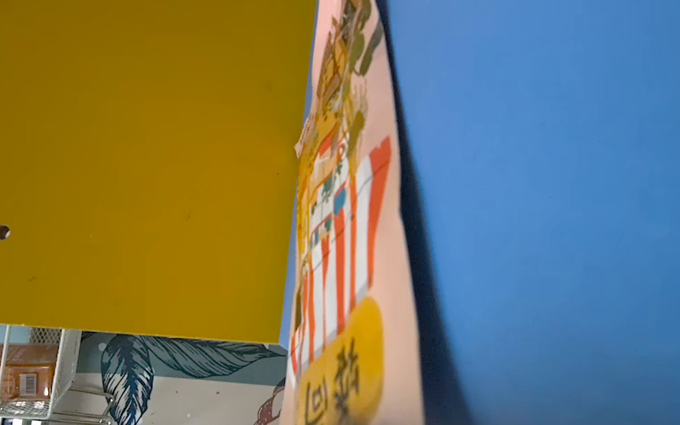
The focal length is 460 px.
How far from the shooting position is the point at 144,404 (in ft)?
1.979

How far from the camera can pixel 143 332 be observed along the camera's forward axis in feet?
0.704

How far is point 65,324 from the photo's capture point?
0.207 m

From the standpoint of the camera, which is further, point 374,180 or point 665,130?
point 374,180

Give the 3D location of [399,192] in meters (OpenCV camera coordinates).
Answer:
(0.012, -0.004, 0.095)

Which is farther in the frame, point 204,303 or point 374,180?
point 204,303

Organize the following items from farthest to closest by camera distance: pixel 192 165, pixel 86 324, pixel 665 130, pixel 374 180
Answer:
1. pixel 192 165
2. pixel 86 324
3. pixel 374 180
4. pixel 665 130

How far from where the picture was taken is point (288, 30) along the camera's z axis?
256mm

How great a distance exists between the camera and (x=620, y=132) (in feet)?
0.135

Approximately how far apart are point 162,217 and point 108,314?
47 mm

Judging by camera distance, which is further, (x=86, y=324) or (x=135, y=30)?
(x=135, y=30)

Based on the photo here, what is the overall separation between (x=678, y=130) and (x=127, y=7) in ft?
0.846

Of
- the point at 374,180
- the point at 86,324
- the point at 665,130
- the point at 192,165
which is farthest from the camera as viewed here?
the point at 192,165

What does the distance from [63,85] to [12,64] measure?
0.023 meters

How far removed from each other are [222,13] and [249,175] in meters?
0.085

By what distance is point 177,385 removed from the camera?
611mm

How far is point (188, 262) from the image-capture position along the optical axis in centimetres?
22.4

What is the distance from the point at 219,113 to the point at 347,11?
4.66 inches

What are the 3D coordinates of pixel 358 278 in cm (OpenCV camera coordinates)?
(0.4, 1.2, 9.3)

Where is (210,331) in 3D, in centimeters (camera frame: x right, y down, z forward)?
(-6.2, 5.3, 22.2)

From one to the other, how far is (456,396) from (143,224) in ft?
0.624

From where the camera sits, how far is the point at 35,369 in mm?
469

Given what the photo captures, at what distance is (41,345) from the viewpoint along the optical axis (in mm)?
492
